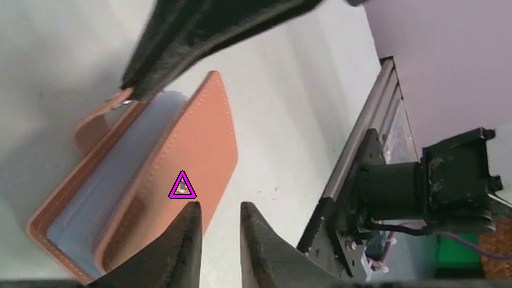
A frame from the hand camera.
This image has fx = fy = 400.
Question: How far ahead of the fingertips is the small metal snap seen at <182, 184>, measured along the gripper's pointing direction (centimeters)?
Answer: 2

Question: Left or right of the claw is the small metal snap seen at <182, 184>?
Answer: left

